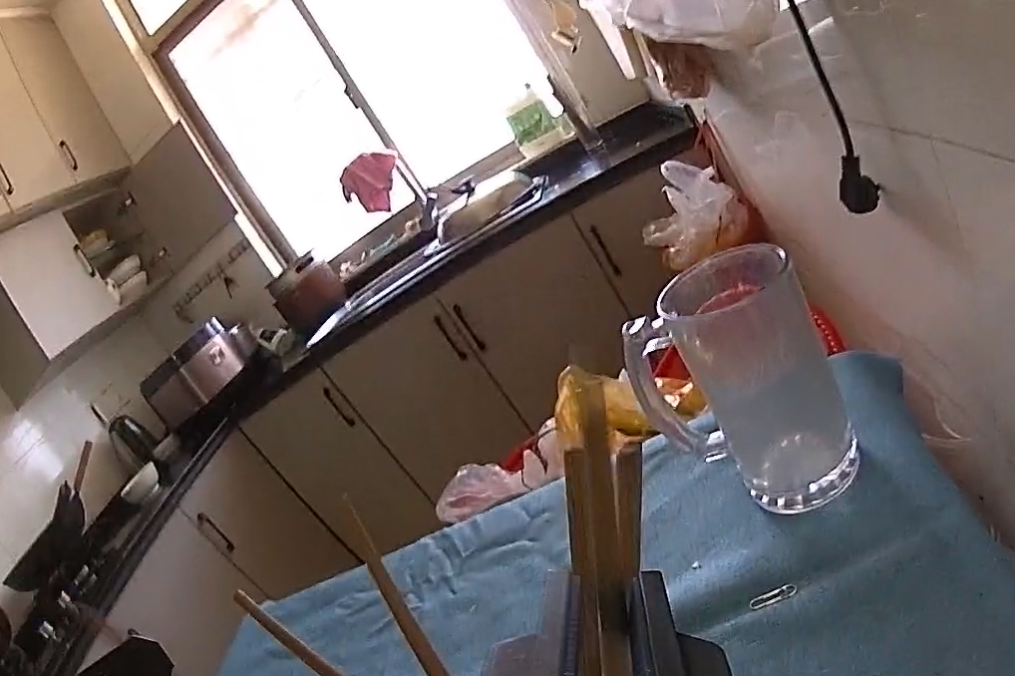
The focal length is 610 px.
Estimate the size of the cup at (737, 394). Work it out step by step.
Real span ≈ 16.3 cm
Edges: (690, 269), (783, 513)
Span in pixels = √((783 − 690)² + (513 − 269)²) = 261 px
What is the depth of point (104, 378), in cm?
159.5
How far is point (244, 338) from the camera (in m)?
1.691
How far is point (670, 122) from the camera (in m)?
1.281
